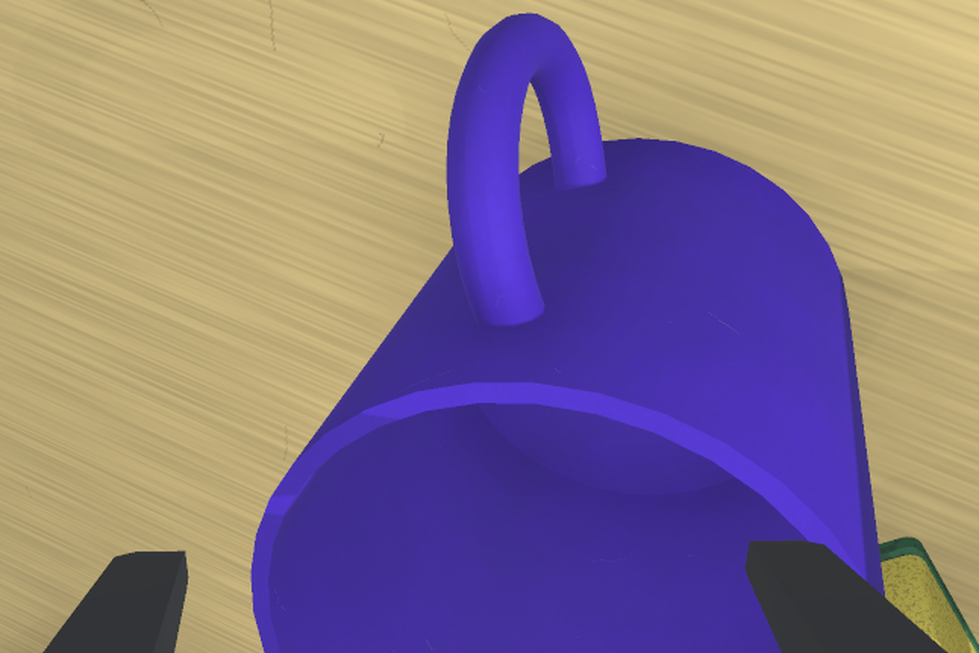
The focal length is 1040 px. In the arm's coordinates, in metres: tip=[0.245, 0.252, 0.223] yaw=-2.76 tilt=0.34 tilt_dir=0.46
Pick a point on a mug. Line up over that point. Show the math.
Mug: at (559, 506)
Going straight down, the gripper lands at: (623, 179)
Gap right in the image ≈ -0.006 m
Gap up in the image ≈ -0.079 m
Image right, in the arm's axes = (cos(yaw), sin(yaw)) = (cos(-2.76), sin(-2.76)) = (-0.928, -0.372)
Image up, in the arm's axes = (-sin(yaw), cos(yaw)) = (0.372, -0.928)
Move = gap right · image right + gap up · image up = -0.006 · (-0.928, -0.372) + (-0.079) · (0.372, -0.928) = (-0.024, 0.076) m
Goal = tip + move = (0.245, 0.252) + (-0.024, 0.076) = (0.221, 0.328) m
Length of the move = √((-0.024)² + 0.076²) = 0.080 m
Lined up before moving (within 0.02 m)? 0.080 ≥ 0.02, so no
